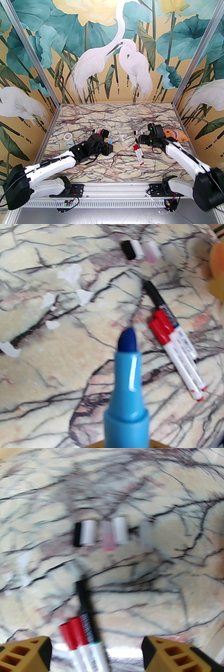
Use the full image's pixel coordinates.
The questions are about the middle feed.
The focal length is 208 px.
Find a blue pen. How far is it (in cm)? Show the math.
Position in the image: (127, 391)
Endpoints: (104, 418), (149, 418)
Apparent size = 149 − 104 = 45 px
Actual size ≈ 1.2 cm
Distance from the camera = focal length × actual size ÷ apparent size = 208 × 1.2 ÷ 45 = 5.5 cm
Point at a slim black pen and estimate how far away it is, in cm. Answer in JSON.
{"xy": [156, 296], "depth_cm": 29.5}
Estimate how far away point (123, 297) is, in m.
0.28
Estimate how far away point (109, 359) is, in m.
0.24
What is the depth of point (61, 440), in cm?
19.2
